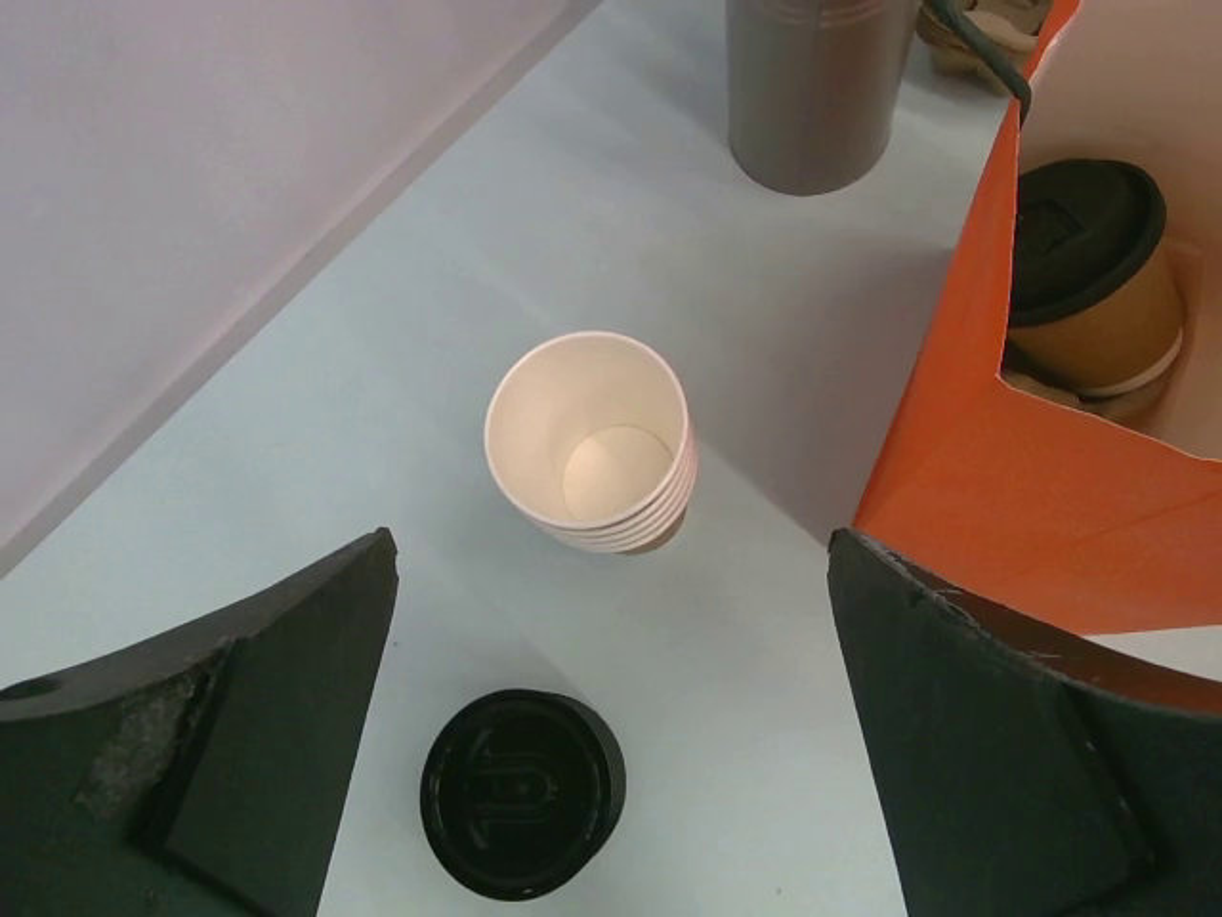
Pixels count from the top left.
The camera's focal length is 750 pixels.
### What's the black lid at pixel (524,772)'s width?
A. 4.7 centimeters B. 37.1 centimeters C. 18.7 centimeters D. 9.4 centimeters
D.

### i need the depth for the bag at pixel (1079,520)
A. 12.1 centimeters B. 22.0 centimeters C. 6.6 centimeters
B.

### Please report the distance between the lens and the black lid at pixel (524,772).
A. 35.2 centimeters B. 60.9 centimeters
A.

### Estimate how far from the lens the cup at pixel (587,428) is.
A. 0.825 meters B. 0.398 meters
B.

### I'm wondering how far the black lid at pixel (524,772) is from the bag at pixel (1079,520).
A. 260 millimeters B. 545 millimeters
A.

